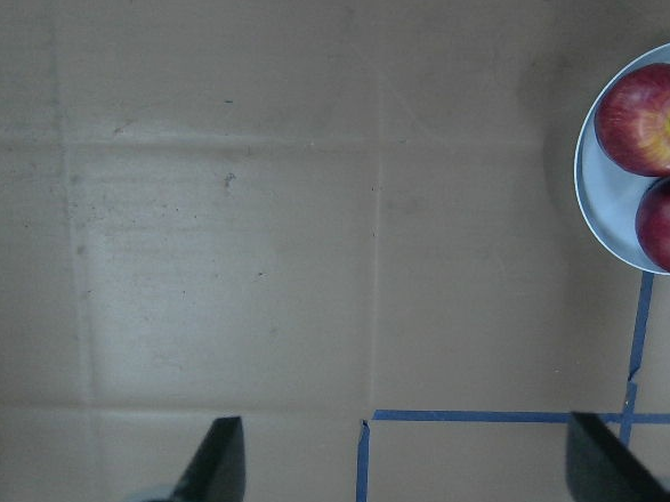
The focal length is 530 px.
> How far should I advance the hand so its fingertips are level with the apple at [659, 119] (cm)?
Approximately 20.8 cm
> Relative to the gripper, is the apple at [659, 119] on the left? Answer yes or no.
No
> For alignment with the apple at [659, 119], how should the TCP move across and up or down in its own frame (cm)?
Right: 18.4 cm, up: 11.6 cm
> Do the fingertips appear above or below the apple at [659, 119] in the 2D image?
Below
